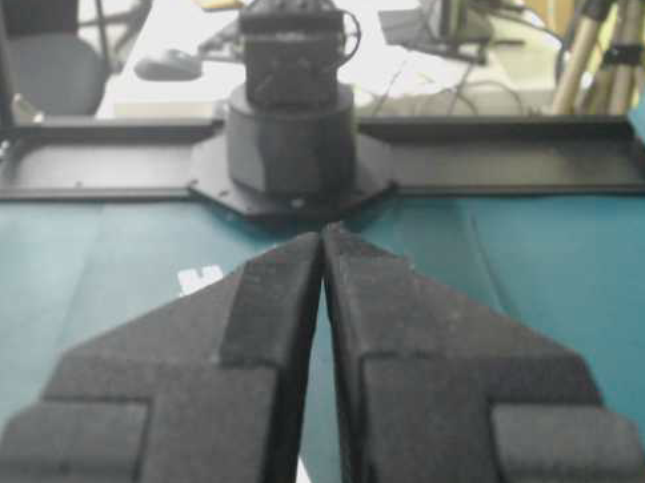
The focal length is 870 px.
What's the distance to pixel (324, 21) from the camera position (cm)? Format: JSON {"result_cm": 68.3}
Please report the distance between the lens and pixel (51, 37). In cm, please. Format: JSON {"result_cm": 180.6}
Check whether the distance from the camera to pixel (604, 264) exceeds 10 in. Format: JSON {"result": true}
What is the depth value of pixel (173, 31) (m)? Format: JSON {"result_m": 1.293}
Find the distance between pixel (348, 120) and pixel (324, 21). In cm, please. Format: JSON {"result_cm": 9.7}
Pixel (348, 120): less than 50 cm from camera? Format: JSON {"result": false}
